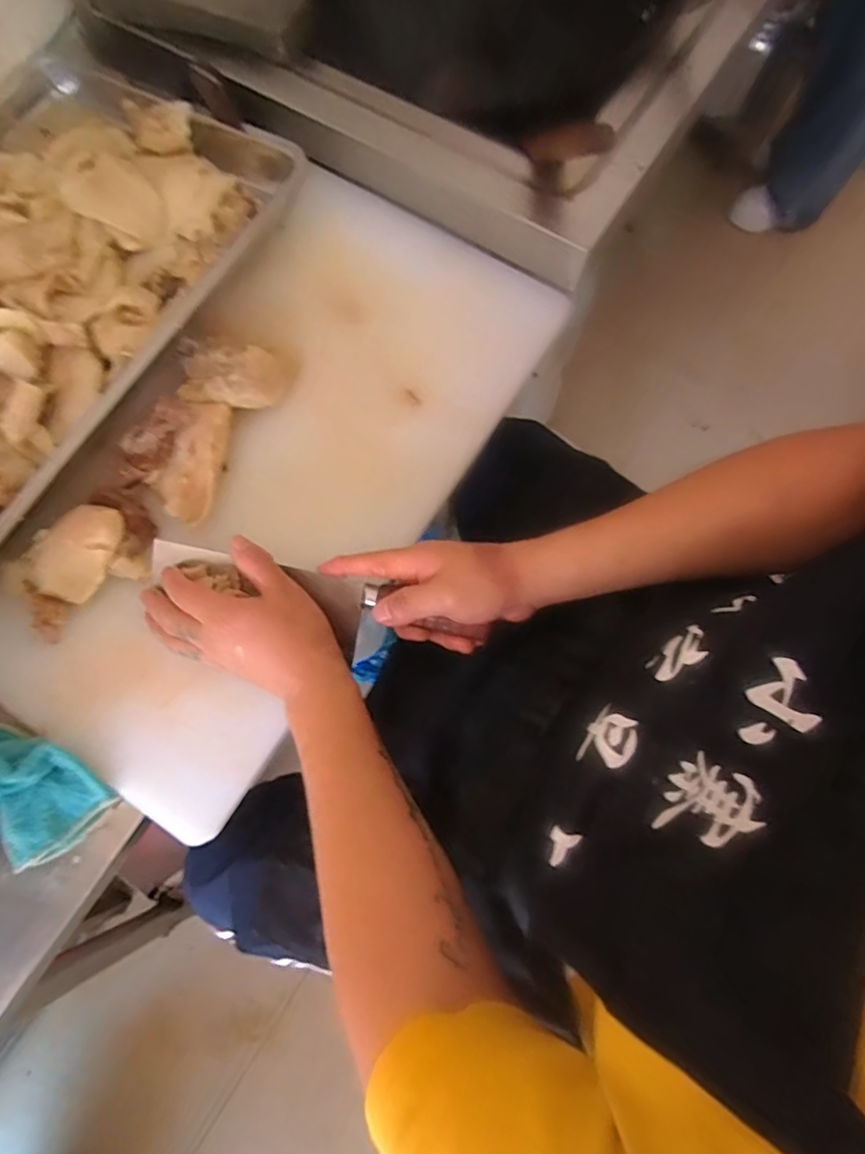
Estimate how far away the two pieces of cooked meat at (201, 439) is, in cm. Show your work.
Edge pixels: (268, 349), (164, 512)
Actual span: about 17.8 cm
Span in the image = sqrt((268 - 164)^2 + (512 - 349)^2) = 193 px
Focal length: about 590 px
Depth = focal length * actual span / span in the image = 590 * 17.8 / 193 = 54.4 cm
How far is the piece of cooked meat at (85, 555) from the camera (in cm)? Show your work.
Edge pixels: (26, 603), (149, 512)
Actual span: about 13.0 cm
Span in the image = sqrt((149 - 26)^2 + (603 - 512)^2) = 153 px
Depth = focal length * actual span / span in the image = 590 * 13.0 / 153 = 50.1 cm
